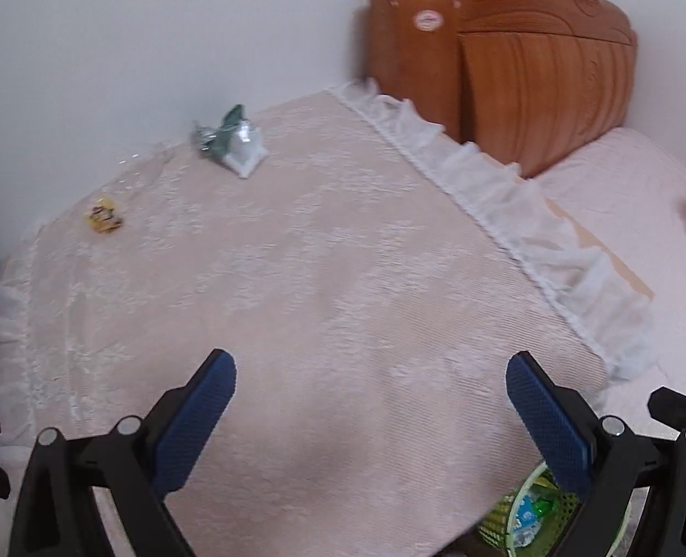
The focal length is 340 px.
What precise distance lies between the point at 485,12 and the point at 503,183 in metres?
0.39

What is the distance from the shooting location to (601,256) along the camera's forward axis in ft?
0.86

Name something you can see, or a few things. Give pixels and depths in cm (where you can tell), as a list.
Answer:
- cloth-covered table [321,265]: 31.1 cm
- small yellow wrapper [103,217]: 34.1 cm
- green mesh basket [492,522]

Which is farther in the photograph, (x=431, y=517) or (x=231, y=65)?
(x=231, y=65)

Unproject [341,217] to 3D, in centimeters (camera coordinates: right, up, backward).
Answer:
(-0.2, 6.4, -34.6)

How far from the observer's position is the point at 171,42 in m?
0.33

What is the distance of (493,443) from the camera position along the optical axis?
0.675 feet

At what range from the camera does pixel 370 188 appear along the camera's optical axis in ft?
1.21

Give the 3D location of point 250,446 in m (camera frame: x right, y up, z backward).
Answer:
(-0.070, -0.124, -0.221)

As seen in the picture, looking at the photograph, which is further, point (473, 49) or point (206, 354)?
point (473, 49)

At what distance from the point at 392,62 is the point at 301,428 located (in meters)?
0.51

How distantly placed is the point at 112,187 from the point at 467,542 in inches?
38.77

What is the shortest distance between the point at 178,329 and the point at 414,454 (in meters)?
0.23

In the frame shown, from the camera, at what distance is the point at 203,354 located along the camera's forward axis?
0.872 feet

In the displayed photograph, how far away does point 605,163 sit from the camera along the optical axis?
0.88 m

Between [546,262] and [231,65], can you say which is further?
[231,65]

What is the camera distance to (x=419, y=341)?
260 millimetres

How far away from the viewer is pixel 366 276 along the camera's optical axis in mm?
301
